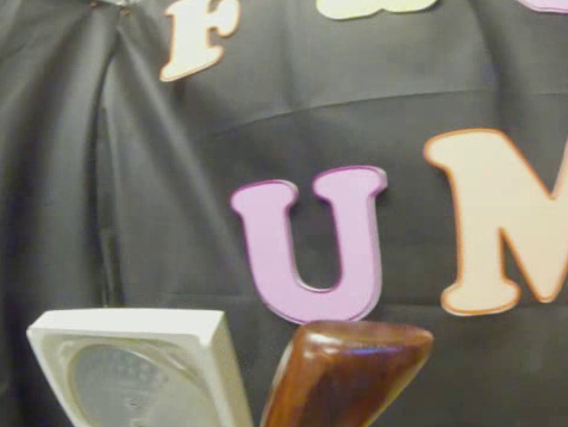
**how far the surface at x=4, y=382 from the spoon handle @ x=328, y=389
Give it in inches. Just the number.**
36.7

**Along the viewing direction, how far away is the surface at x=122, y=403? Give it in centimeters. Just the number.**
31.1

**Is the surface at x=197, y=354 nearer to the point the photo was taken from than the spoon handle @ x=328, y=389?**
No.

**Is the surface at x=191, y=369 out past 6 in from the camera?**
Yes.

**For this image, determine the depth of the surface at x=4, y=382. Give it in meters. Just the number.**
0.624

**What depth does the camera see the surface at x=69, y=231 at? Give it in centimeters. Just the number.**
78.6

